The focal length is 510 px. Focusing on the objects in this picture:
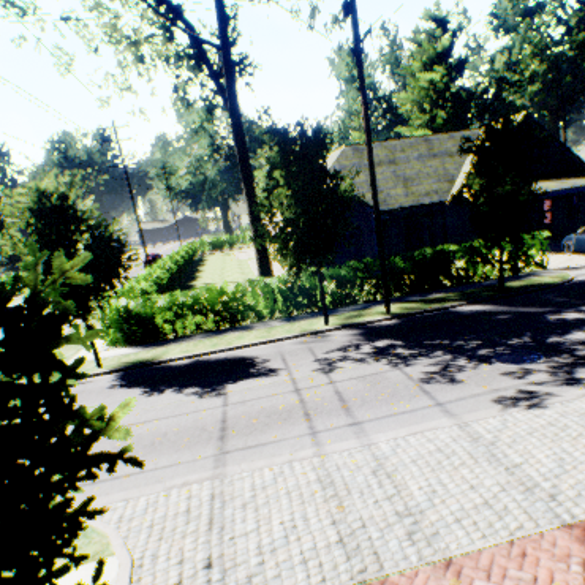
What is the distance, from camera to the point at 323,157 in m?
17.1

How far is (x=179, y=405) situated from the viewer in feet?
42.3

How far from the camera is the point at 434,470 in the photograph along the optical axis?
758 centimetres

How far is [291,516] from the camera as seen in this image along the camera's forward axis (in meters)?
7.10

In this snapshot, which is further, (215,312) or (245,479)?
(215,312)

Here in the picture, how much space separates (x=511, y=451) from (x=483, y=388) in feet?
9.74

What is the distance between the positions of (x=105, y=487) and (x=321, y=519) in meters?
4.44

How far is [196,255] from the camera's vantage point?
2736 inches

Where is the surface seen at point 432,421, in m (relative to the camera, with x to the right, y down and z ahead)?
(2.72, 2.52, 9.41)

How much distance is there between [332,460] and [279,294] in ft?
44.3

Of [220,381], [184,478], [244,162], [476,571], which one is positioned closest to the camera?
[476,571]

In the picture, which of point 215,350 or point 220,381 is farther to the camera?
point 215,350

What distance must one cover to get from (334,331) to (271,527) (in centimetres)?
1135

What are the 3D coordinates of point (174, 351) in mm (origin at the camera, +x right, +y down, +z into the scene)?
(-4158, 2195, 18343)

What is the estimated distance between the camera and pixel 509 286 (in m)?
19.9

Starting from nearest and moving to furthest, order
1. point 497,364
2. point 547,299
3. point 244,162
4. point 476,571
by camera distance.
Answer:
point 476,571 < point 497,364 < point 547,299 < point 244,162

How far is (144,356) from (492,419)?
13.0 metres

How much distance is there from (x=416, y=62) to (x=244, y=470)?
231 feet

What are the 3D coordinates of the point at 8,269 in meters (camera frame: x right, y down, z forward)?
(-40.45, -2.71, 77.73)

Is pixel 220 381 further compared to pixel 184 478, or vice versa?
pixel 220 381

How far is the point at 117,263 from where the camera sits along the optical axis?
17.5 m

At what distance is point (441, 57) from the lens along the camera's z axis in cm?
6478

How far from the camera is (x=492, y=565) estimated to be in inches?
212
